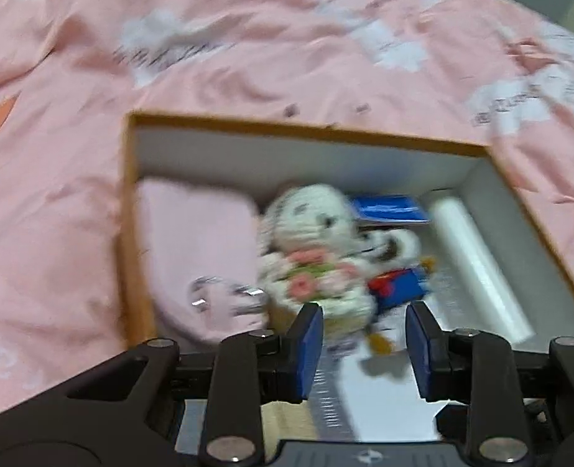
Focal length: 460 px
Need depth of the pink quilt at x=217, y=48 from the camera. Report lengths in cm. Approx. 54.6 cm.
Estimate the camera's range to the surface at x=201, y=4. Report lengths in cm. Approx. 54.5 cm.
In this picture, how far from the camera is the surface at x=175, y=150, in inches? Approx. 11.3 in.
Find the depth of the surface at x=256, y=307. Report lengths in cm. Approx. 26.9 cm.
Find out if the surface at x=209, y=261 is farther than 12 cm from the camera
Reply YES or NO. YES.
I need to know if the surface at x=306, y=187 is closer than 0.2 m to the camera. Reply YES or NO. NO.
